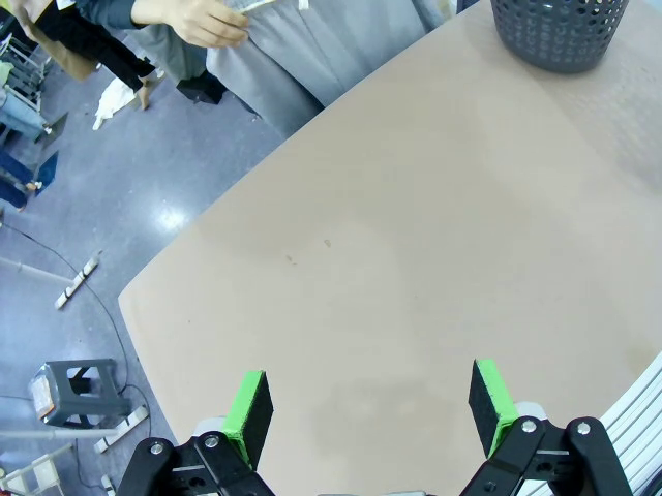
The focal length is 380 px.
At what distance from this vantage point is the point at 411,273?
1.462ft

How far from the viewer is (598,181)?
1.289ft

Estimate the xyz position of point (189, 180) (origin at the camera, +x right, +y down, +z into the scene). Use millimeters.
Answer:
(-711, -371, 1790)

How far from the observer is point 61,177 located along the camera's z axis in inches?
89.98

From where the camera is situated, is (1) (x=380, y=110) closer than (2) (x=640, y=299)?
No

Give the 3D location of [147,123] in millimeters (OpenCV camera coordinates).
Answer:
(-1143, -814, 2060)

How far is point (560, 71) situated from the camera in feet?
1.460

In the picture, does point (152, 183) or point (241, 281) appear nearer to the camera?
point (241, 281)

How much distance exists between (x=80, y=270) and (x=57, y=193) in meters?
0.817

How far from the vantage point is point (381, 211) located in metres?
0.480

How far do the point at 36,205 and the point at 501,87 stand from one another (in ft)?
10.549

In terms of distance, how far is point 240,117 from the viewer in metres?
1.809

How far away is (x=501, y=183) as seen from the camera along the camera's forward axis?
1.434 ft

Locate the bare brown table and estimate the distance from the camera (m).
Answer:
[414,259], 0.449 m

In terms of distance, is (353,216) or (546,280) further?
(353,216)

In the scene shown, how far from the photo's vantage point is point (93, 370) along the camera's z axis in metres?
1.638

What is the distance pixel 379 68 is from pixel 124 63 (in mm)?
2101

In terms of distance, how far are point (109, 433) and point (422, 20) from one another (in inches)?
79.62
